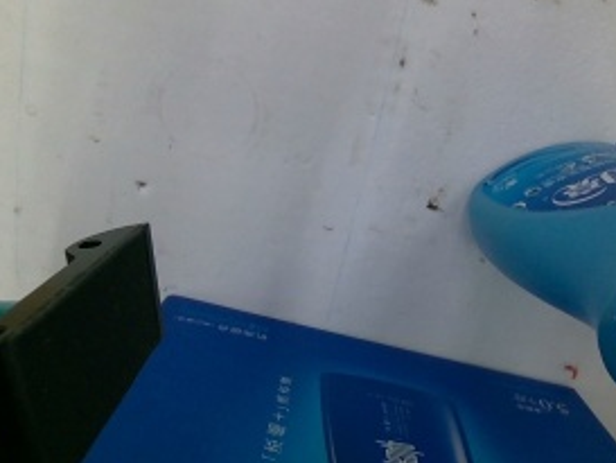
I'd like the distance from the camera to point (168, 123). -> 25.6 cm
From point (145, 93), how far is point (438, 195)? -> 16.0 cm
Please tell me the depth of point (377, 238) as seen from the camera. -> 26.7 cm
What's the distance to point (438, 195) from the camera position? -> 25.9 cm
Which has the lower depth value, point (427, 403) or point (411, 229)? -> point (427, 403)
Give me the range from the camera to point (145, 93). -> 25.3 cm
